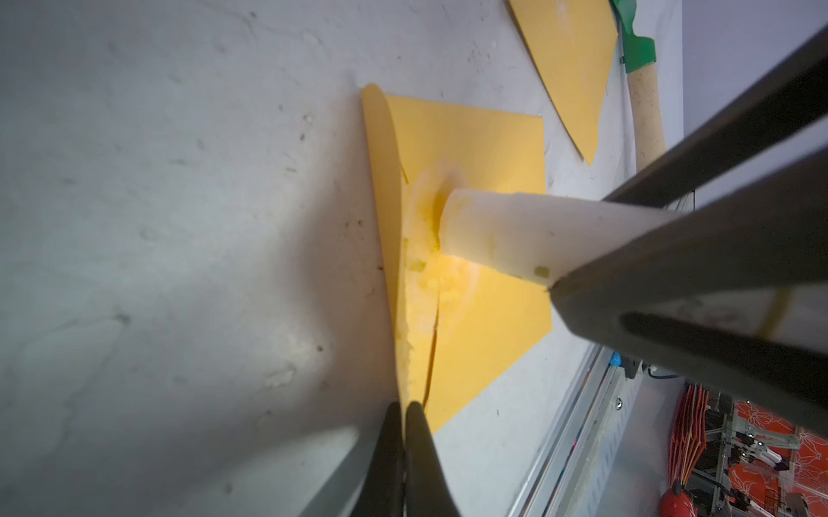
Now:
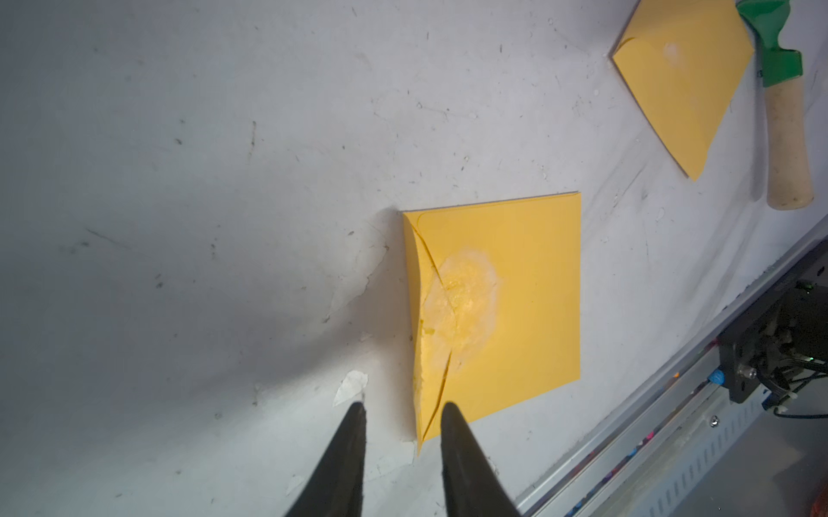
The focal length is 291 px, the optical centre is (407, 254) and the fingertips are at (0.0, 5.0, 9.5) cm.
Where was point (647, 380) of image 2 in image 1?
[572, 380]
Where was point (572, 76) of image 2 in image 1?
[465, 13]
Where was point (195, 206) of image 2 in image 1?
out of view
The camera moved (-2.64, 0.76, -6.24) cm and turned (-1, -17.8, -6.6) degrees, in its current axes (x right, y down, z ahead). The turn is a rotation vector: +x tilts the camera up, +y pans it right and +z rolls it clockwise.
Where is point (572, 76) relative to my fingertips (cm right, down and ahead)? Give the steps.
Match in image 1: (465, 13)
Lens distortion: small
Corrected for the turn = (465, 13) rotated by (1, 17.8, 6.6) degrees = (605, -16)
Disparity in y = -16 - 76 = -92 px
Pixels from centre = -16 - 254 = -270 px
Depth = (focal length · move down - pixels from centre · move ahead) / disparity = (291 · 0.76 - (-270) · (-6.24)) / (-92) = (221.16 - 1684.8) / (-92) = -1463.64 / (-92) = 15.9 cm
Right of the camera ≈ 9.1 cm
Down from the camera ≈ -9.2 cm
Offset = (right, down, depth) - fingertips = (9.1, -9.2, 15.9) - (0.0, 5.0, 9.5) = (9.1, -14.2, 6.4) cm
Between the fingers? no
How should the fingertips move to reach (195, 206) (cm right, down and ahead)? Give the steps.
Match in image 1: out of view, so can't triangulate
Depth ≈ 10.3 cm
Right of the camera = (x - centre x) · depth / focal length = (195 - 407) · 10.3 / 291 = -7.5 cm
Down from the camera = (y - centre y) · depth / focal length = (206 - 254) · 10.3 / 291 = -1.7 cm
Offset = (right, down, depth) - fingertips = (-7.5, -1.7, 10.3) - (0.0, 5.0, 9.5) = (-7.5, -6.7, 0.8) cm
Between the fingers? no
